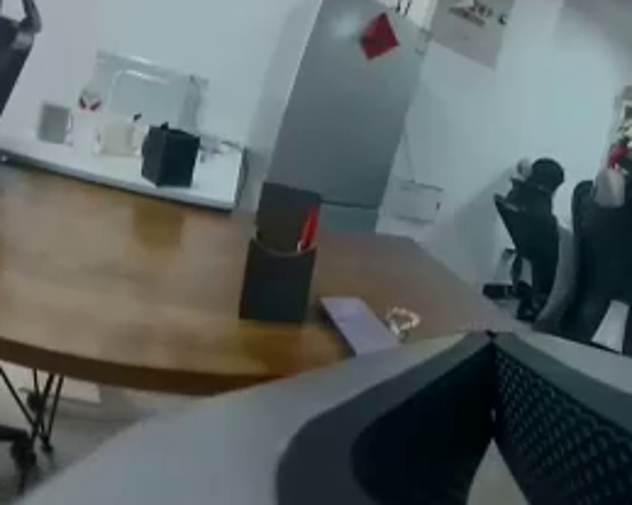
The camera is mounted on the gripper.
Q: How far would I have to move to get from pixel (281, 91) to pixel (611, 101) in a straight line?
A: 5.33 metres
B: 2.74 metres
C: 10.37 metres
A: B
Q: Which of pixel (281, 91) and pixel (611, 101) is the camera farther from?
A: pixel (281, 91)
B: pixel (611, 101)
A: B
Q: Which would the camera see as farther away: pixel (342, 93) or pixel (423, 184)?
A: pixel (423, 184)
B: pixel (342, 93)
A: A
